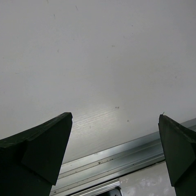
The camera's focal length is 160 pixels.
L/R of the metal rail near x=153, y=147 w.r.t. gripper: Right
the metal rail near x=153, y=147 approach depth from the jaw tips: 6.9cm
